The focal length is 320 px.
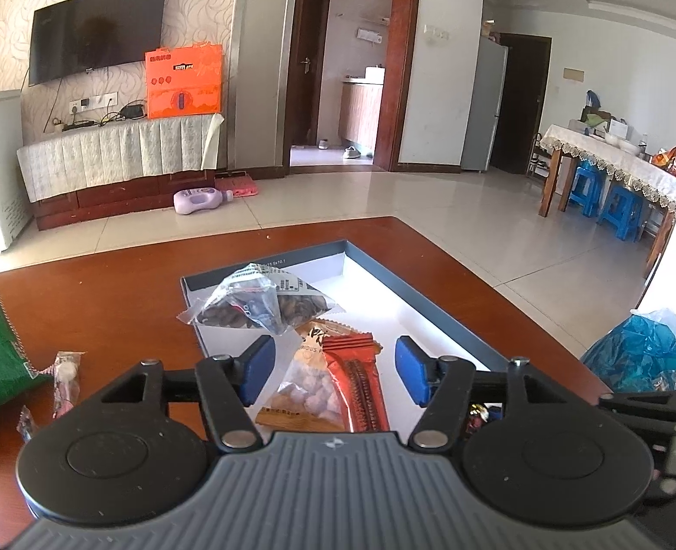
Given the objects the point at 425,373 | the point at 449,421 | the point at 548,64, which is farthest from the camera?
the point at 548,64

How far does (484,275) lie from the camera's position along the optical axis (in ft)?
4.203

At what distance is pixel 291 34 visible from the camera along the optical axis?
161.8cm

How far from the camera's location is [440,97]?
7.804ft

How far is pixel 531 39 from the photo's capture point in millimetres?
2742

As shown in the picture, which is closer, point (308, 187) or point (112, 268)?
point (112, 268)

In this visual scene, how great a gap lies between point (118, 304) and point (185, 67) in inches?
58.87

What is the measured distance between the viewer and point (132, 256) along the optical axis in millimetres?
334

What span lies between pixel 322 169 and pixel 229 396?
2508 mm

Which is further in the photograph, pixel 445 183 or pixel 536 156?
pixel 536 156

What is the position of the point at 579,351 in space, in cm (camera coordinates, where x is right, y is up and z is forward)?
(87.1, -28.3, 89.7)

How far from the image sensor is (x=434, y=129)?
8.360ft

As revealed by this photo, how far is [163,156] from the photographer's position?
1409 millimetres

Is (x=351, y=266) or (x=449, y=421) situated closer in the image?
(x=449, y=421)

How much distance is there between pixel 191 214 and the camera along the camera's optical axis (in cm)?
152.8

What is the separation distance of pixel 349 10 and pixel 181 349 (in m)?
3.750

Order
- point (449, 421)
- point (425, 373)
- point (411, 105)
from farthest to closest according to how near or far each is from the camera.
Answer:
point (411, 105) → point (425, 373) → point (449, 421)

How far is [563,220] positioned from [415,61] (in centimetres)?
177.7

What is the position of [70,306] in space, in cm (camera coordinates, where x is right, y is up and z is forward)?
(-27.5, -3.5, 24.5)

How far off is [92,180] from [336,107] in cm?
272.5

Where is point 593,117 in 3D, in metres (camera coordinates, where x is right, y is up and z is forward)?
(2.835, 1.699, 2.364)

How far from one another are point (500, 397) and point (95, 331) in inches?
12.03

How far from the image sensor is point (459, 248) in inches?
58.52
